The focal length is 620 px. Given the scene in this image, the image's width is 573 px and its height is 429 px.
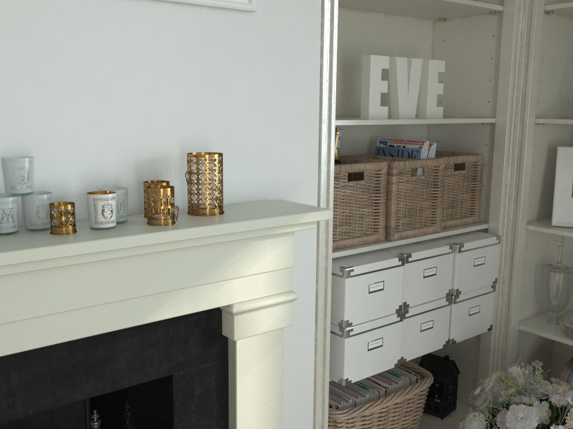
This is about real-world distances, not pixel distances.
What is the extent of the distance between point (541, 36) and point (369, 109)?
763mm

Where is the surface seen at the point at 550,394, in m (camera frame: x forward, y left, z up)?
(1.86, -0.79, -0.54)

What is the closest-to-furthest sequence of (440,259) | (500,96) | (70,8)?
(70,8) < (440,259) < (500,96)

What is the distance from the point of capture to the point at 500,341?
2.49 meters

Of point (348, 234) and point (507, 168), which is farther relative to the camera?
point (507, 168)

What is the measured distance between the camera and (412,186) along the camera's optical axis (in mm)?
2130

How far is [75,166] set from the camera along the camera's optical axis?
1320 mm

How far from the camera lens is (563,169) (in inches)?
93.7

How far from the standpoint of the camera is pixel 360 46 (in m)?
2.31

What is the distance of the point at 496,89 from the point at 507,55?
13 cm

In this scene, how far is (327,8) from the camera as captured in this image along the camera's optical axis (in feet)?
5.55

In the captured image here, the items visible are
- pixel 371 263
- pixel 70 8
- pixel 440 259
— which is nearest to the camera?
pixel 70 8

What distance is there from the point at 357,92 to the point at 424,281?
0.75 meters

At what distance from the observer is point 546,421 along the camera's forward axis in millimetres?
1826

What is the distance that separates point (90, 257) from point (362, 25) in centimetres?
154

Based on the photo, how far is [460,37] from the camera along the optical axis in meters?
2.46

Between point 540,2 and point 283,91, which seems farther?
point 540,2

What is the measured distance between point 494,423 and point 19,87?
5.48 feet

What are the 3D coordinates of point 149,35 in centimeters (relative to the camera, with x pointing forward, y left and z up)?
(138, 31, 40)

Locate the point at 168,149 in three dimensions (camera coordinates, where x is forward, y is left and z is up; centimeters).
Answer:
(145, 28, 15)

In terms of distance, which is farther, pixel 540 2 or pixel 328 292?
pixel 540 2

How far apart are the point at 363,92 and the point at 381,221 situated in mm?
433

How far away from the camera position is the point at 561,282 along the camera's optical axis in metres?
2.42
